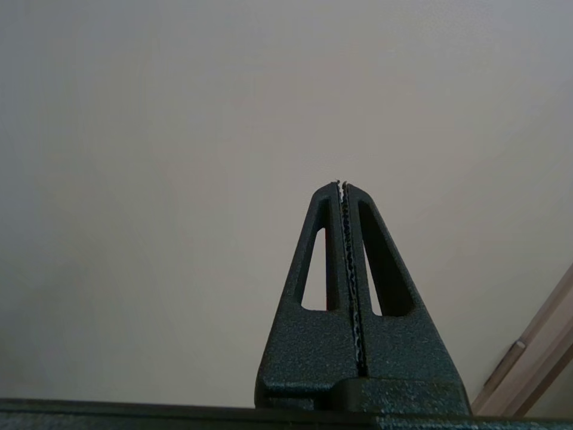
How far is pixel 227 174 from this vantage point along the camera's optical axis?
466 mm

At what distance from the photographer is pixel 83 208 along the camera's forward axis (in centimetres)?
50.7

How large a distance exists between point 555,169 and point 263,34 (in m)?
0.37

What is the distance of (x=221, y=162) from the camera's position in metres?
0.46

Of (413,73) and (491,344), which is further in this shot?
(491,344)

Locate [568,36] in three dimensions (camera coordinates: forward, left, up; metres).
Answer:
(0.367, -0.279, 0.177)

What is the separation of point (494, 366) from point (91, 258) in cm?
68.7

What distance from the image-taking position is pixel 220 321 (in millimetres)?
611

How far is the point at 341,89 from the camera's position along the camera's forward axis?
404mm

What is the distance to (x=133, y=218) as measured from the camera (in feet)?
1.68

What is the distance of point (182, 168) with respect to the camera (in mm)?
466

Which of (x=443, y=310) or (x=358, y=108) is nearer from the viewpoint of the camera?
(x=358, y=108)

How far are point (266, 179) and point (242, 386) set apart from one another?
16.89 inches

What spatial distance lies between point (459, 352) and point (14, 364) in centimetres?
77.4

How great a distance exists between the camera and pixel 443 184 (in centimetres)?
46.3

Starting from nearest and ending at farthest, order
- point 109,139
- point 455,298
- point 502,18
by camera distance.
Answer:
point 502,18 < point 109,139 < point 455,298

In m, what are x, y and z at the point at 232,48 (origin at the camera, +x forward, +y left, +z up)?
(0.387, 0.054, 0.166)

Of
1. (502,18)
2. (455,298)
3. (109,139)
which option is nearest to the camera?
(502,18)

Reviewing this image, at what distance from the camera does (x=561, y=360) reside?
23.77 inches

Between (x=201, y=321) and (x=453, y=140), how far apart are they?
0.45 meters

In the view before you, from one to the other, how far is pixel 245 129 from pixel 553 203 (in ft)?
1.30

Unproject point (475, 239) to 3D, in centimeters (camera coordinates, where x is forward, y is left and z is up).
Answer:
(50.9, -25.5, -3.2)

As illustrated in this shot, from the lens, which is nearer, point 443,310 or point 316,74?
point 316,74
